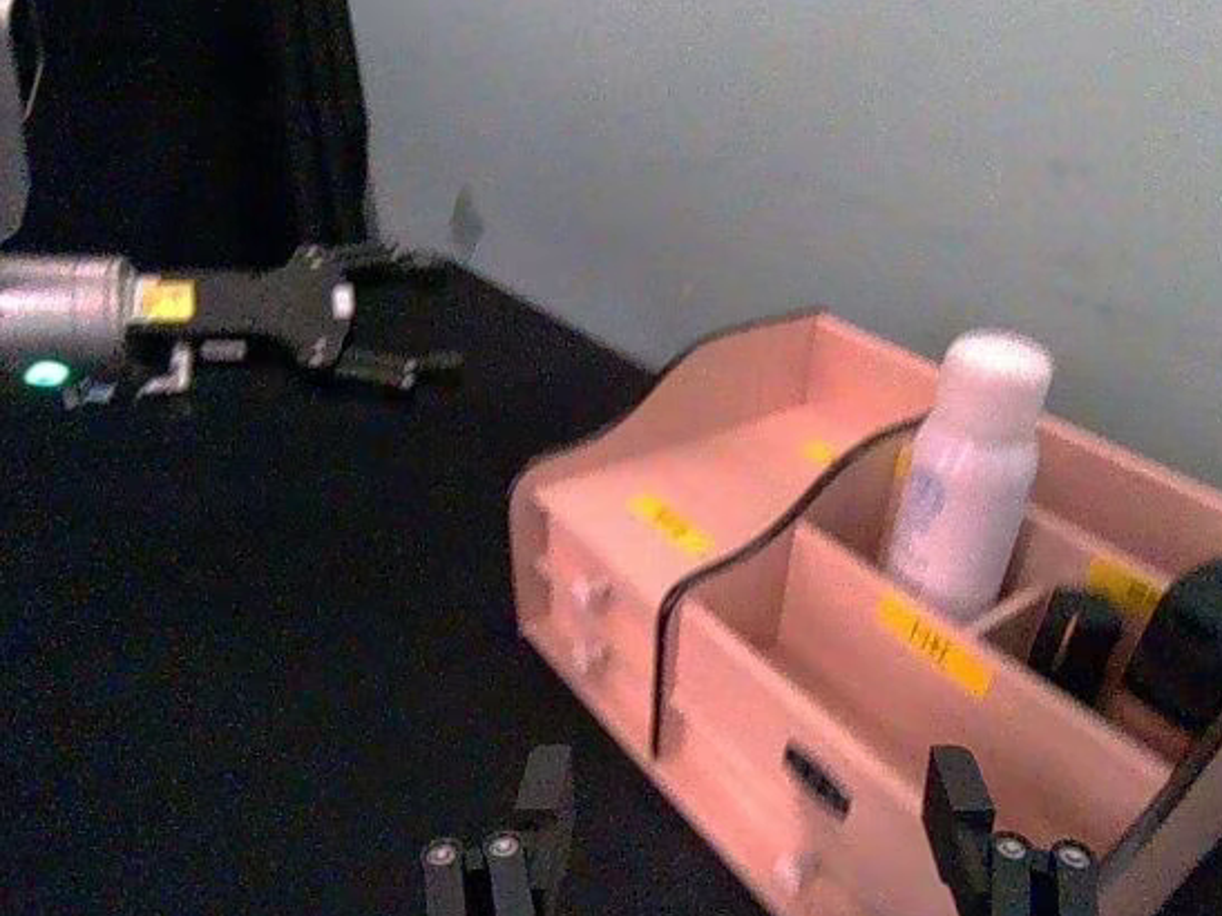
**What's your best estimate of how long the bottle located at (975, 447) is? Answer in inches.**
Around 4.0 in long.

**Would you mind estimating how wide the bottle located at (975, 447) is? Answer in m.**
About 0.041 m, judging by the image.

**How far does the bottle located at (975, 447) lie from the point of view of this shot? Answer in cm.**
Looks like 29.5 cm.

